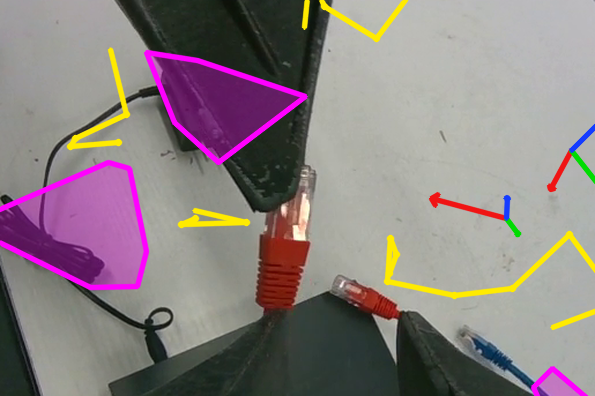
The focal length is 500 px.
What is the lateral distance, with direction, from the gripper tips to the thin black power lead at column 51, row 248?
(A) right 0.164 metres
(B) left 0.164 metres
B
